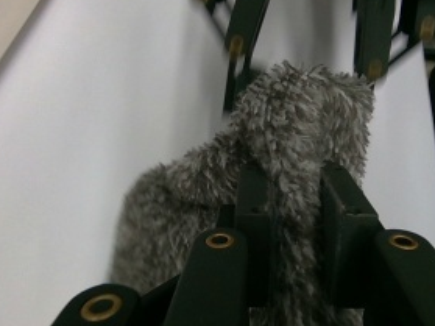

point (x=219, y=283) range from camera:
2 in
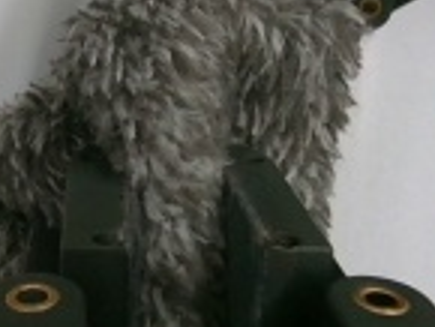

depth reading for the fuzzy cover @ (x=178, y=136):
4 in
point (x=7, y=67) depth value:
9 in
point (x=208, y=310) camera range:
4 in
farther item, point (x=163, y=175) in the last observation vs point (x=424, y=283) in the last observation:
Point (x=424, y=283) in the last observation
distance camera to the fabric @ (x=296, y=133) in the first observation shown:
4 in
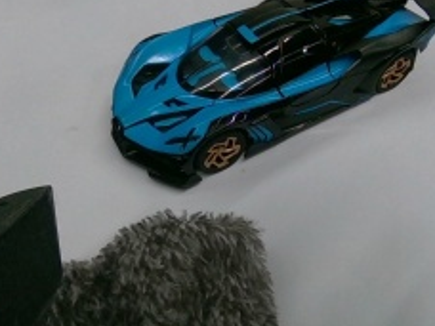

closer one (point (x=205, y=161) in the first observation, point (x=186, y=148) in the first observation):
Point (x=205, y=161) in the first observation
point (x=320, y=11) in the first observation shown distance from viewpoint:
8 in
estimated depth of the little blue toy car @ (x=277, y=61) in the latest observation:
7 in
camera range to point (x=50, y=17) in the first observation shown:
9 in
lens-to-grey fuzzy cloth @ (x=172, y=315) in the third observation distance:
4 in
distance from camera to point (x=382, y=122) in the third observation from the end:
7 in
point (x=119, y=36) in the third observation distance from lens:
9 in
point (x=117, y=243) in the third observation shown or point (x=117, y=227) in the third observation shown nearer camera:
Point (x=117, y=243) in the third observation shown
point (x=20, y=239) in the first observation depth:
8 in
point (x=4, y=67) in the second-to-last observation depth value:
9 in
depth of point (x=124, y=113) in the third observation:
7 in
